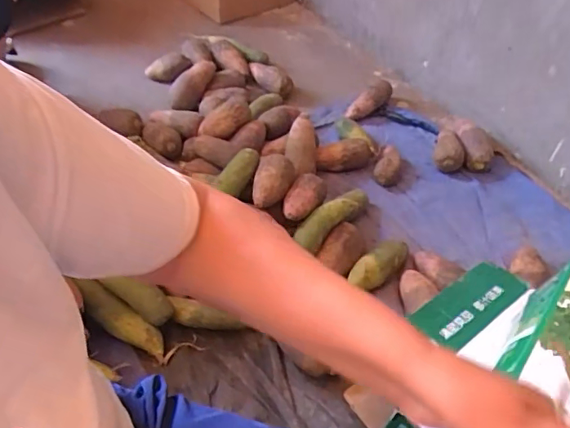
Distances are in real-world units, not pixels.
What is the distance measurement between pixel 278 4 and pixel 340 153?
878 millimetres

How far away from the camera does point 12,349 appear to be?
0.821 feet

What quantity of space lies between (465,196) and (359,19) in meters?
0.858

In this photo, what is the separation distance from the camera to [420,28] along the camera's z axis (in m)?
1.665

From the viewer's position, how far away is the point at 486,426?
300mm

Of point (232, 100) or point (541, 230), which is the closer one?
point (541, 230)

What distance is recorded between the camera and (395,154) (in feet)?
4.304

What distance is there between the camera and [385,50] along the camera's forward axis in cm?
172.5

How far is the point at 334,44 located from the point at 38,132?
5.352 feet

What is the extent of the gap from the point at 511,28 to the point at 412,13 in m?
0.442

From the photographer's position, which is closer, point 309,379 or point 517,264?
point 309,379

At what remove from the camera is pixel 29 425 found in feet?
0.849

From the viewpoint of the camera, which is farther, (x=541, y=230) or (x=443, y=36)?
(x=443, y=36)

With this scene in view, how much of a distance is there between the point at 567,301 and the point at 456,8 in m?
1.058

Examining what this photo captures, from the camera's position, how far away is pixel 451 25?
4.880ft

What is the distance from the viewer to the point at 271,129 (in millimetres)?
1345

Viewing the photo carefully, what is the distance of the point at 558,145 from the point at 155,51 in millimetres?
1117

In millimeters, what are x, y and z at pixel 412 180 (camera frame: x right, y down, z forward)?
(323, -86, 1311)

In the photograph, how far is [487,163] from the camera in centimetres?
130.2

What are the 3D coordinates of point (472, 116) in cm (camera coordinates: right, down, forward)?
(53.4, -27.8, 147.9)

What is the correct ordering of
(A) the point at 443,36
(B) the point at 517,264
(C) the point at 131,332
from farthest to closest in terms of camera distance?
(A) the point at 443,36 → (B) the point at 517,264 → (C) the point at 131,332

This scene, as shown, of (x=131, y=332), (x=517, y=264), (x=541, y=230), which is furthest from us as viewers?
(x=541, y=230)

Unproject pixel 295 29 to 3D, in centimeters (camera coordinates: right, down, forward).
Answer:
(3.6, -64.0, 180.5)
